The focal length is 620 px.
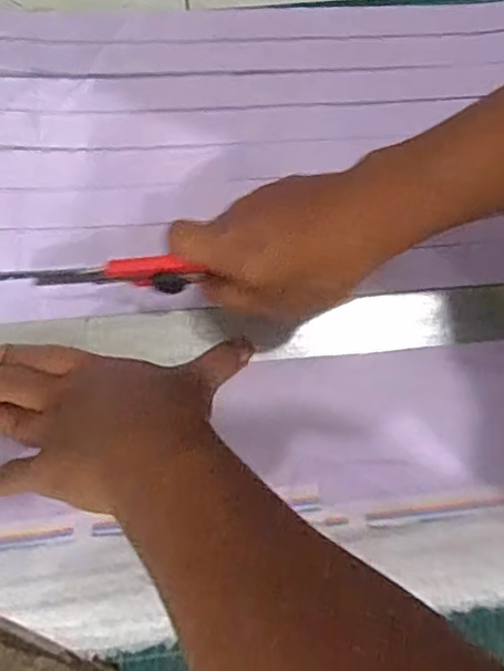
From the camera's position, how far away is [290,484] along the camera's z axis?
0.421 m

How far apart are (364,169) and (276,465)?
0.196 meters

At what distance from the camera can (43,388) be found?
38.3cm

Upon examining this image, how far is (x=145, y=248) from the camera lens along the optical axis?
0.437m

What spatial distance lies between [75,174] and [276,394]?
208 millimetres

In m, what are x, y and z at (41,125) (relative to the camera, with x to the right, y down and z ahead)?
(-0.158, -0.158, 0.429)

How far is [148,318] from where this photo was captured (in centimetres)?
43.2

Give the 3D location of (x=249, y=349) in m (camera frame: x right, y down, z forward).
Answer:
(-0.003, 0.001, 0.427)

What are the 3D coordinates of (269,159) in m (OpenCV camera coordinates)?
(0.013, -0.135, 0.446)

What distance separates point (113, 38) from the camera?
44.5 cm

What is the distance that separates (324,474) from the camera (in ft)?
1.387

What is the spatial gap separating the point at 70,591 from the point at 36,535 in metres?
0.036

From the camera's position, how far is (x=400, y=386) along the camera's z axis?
17.24 inches

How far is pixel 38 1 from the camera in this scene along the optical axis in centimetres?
46.4

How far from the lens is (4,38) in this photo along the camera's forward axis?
430 mm
